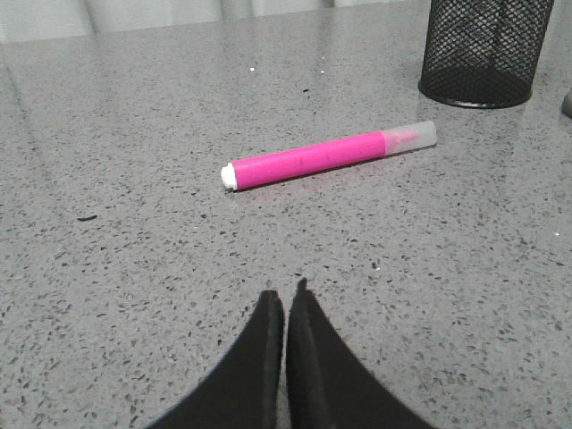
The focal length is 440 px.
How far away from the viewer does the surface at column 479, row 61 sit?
29.9 cm

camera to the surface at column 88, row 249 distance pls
21.0 cm

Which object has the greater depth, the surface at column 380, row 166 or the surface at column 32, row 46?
The surface at column 32, row 46

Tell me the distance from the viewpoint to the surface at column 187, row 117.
33.1 cm

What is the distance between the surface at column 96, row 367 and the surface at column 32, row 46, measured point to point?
47.8 cm

